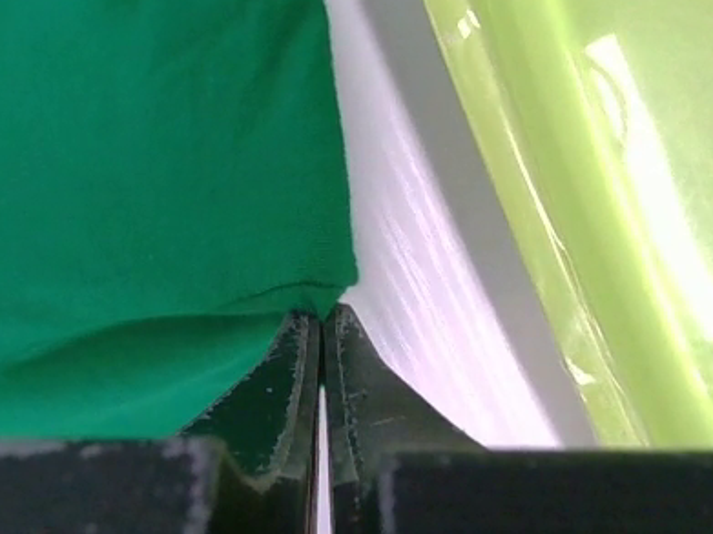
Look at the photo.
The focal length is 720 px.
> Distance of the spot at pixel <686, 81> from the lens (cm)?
21.3 cm
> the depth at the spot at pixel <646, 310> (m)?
0.233 m
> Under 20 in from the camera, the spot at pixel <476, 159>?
yes
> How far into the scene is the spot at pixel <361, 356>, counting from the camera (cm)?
11.2 cm
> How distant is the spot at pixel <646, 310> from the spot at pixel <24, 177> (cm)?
22.4 cm
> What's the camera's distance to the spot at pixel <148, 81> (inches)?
9.6 in
